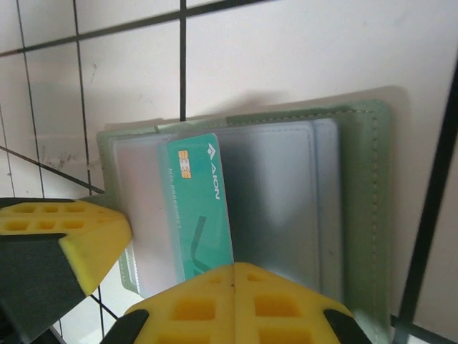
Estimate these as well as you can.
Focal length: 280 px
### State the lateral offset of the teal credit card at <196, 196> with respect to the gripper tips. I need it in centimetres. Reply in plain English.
Around 1.5 centimetres left.

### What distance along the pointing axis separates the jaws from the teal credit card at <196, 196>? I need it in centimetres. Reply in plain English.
2.7 centimetres or so.

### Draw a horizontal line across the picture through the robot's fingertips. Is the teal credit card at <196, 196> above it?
Yes.

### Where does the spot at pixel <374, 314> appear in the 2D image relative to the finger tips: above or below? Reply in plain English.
The spot at pixel <374, 314> appears below the finger tips in the 2D image.

